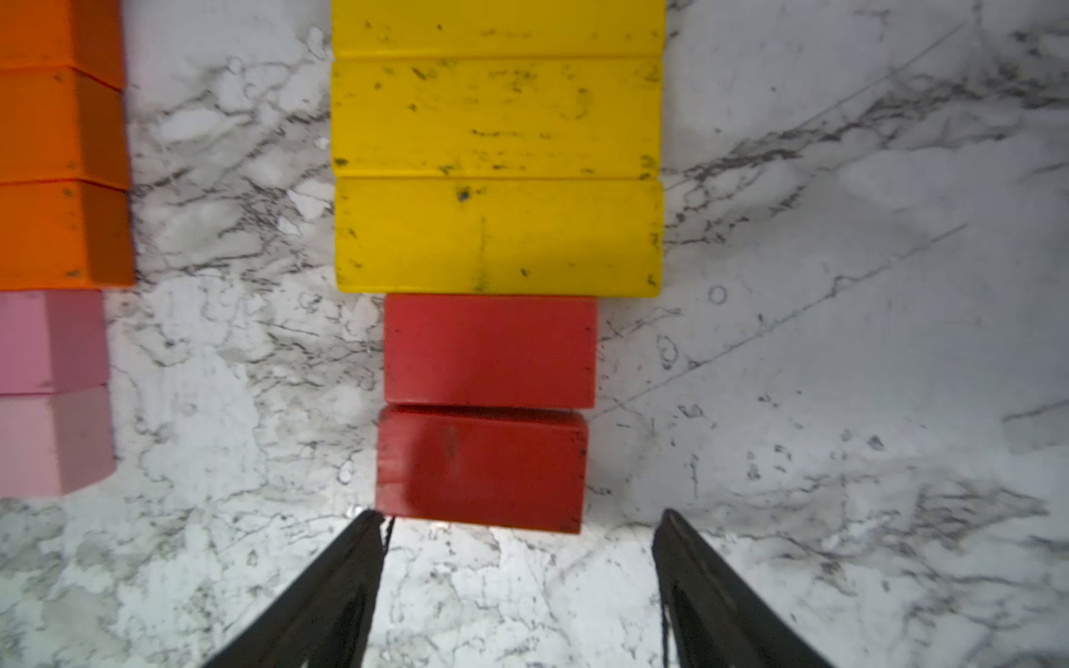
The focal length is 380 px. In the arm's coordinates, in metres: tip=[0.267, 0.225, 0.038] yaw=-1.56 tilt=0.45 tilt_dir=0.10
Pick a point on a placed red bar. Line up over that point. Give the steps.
Placed red bar: pixel (469, 465)
Where the gripper would land: (525, 526)
Gap right in the picture ≈ -0.015 m
Gap up in the picture ≈ 0.015 m
Picture right, in the arm's axes = (cos(yaw), sin(yaw)) = (cos(-1.56), sin(-1.56)) = (0.011, -1.000)
Picture up, in the arm's axes = (-sin(yaw), cos(yaw)) = (1.000, 0.011)
Move = gap right × picture right + gap up × picture up = -0.015 × (0.011, -1.000) + 0.015 × (1.000, 0.011) = (0.015, 0.015) m
Target = tip + move = (0.267, 0.225) + (0.015, 0.015) = (0.282, 0.240) m
Distance to move = √(0.015² + 0.015²) = 0.021 m
Lined up before moving (within 0.02 m)? 0.021 ≥ 0.02, so no
